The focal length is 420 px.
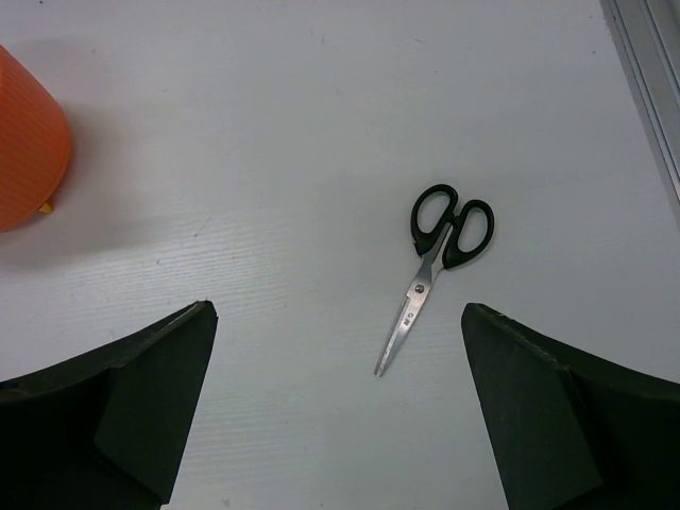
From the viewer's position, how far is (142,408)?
3.81 inches

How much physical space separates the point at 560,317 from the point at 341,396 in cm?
17.5

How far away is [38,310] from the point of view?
0.319m

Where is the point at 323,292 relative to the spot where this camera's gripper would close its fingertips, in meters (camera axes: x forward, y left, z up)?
(0.172, 0.010, -0.009)

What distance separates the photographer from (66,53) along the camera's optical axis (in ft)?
1.260

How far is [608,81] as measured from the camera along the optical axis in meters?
0.368

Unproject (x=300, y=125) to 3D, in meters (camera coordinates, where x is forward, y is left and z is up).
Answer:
(0.360, 0.031, 0.110)

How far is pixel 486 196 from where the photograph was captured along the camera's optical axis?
341 mm

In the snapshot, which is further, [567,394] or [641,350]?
[641,350]

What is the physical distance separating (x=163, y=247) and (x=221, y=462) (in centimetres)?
16.7

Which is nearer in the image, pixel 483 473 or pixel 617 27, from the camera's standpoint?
pixel 483 473

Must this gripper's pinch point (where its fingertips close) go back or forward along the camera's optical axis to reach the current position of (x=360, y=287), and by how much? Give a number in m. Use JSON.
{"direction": "forward", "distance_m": 0.172}

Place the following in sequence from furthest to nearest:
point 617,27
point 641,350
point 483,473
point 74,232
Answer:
point 617,27, point 74,232, point 641,350, point 483,473

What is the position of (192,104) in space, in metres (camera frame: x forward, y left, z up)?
(0.367, 0.126, 0.131)

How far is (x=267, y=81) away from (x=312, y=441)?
300 millimetres

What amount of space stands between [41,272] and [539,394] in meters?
0.364

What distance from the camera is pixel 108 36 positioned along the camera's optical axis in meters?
0.389

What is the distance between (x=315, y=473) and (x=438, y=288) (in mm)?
159

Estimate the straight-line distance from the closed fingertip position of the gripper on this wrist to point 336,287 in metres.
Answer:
0.173

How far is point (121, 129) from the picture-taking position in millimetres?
362

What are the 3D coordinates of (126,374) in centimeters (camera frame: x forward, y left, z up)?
(8.9, 4.5, -2.6)

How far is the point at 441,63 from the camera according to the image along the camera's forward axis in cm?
37.5

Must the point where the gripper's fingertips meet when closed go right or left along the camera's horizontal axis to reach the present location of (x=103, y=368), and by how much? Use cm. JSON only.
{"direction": "left", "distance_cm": 4.8}

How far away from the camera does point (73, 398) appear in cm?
7.2

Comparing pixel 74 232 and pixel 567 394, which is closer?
pixel 567 394

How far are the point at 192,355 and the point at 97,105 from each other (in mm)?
335

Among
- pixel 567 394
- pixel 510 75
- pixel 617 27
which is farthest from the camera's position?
pixel 617 27
